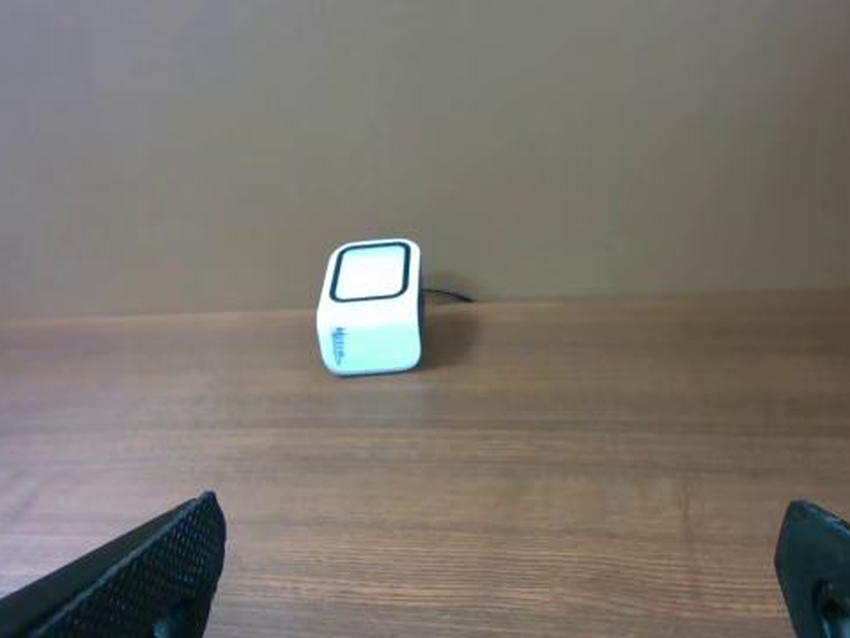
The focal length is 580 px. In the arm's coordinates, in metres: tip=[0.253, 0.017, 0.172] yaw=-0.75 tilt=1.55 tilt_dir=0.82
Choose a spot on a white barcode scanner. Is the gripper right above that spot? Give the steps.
White barcode scanner: at (370, 307)
Where the gripper would land: below the picture
Offset right in the picture ≈ -0.125 m
Offset up in the picture ≈ 0.388 m
Picture right, in the arm's axes = (cos(yaw), sin(yaw)) = (cos(-0.75), sin(-0.75)) = (0.732, -0.682)
Picture up, in the arm's axes = (-sin(yaw), cos(yaw)) = (0.682, 0.732)
Move = offset right × picture right + offset up × picture up = -0.125 × (0.732, -0.682) + 0.388 × (0.682, 0.732) = (0.173, 0.369) m
Goal = tip + move = (0.253, 0.017) + (0.173, 0.369) = (0.426, 0.386) m
Distance to move = √(0.173² + 0.369²) = 0.408 m
Lined up (within 0.02 m)? 0.408 ≥ 0.02, so no
